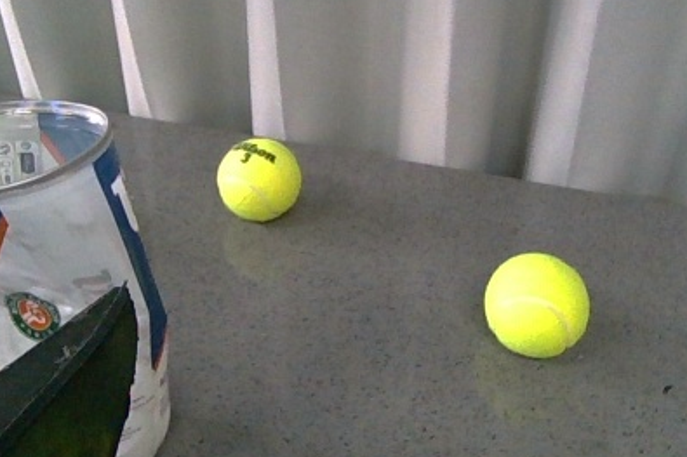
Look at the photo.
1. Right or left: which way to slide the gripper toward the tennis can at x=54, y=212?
Left
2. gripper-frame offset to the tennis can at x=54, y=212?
Left: 4.9 in, down: 3.2 in, forward: 5.6 in
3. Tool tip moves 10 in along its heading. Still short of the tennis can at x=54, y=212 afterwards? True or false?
False
